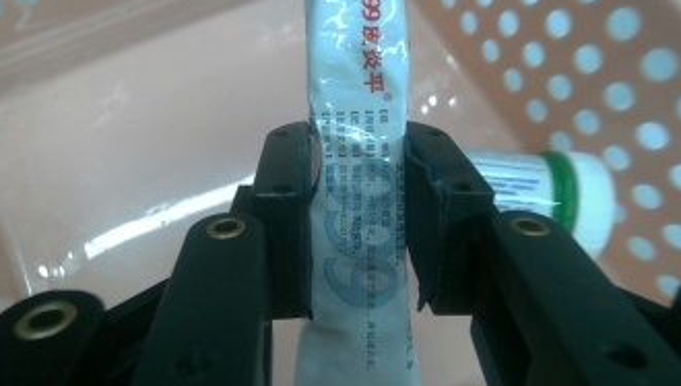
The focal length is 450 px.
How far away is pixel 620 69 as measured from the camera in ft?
0.437

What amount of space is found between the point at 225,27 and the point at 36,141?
0.089 metres

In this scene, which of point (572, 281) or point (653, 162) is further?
point (653, 162)

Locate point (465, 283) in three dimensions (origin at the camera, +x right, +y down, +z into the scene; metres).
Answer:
(0.024, 0.017, 0.085)

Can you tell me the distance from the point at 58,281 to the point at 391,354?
0.416ft

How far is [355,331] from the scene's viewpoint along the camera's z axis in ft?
0.307

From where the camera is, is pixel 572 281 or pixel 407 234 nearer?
pixel 572 281

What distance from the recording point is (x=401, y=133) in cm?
9.1

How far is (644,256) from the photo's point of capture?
0.155 metres

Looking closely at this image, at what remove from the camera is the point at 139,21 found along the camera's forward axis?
0.190 m

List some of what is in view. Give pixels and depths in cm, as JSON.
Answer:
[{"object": "bottle", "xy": [554, 184], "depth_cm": 14.0}, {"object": "white ointment tube", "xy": [358, 149], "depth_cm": 9.1}]

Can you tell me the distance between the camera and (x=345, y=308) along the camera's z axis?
9.4 cm

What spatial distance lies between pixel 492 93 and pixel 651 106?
6.5 cm

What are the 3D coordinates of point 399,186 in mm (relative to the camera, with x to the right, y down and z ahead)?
(12, -1, 94)

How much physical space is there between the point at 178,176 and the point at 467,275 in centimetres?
12.4

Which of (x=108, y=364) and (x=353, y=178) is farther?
(x=353, y=178)

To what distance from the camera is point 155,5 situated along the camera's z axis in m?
0.193

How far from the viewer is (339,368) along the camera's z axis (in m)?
0.093
